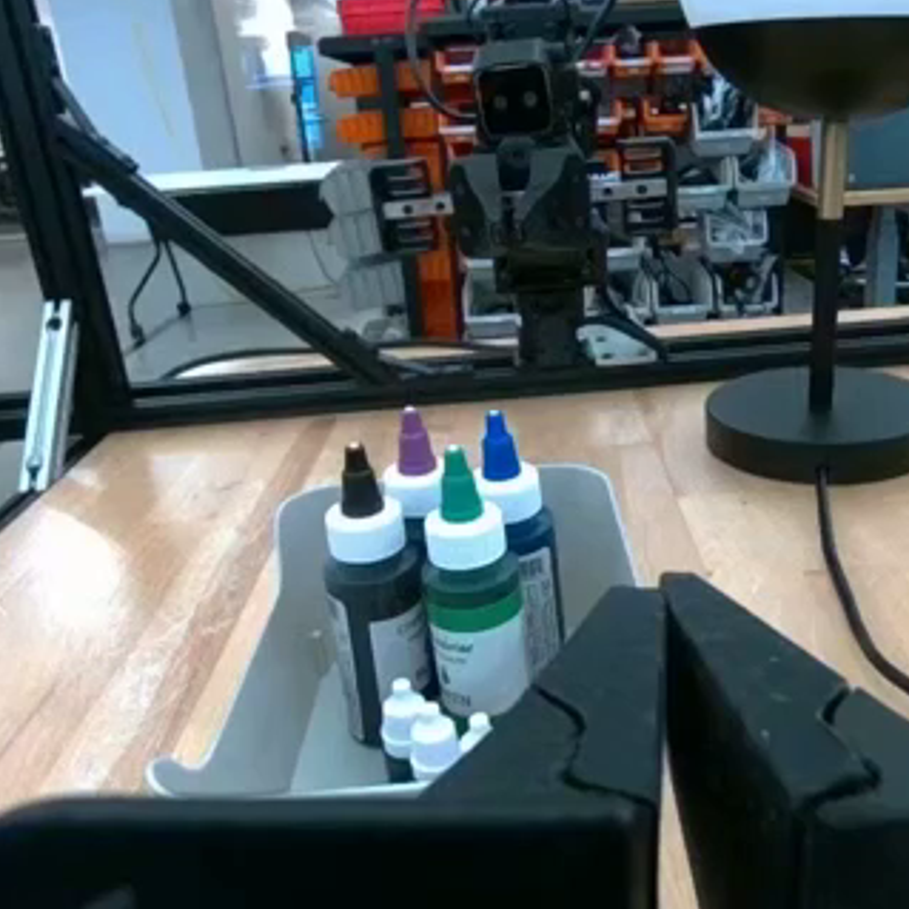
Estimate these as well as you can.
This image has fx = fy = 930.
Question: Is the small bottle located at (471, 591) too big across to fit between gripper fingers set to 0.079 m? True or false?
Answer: False.

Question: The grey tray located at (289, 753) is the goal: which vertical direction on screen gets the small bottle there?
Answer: Down.

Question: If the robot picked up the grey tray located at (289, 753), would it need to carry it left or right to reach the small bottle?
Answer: Right.

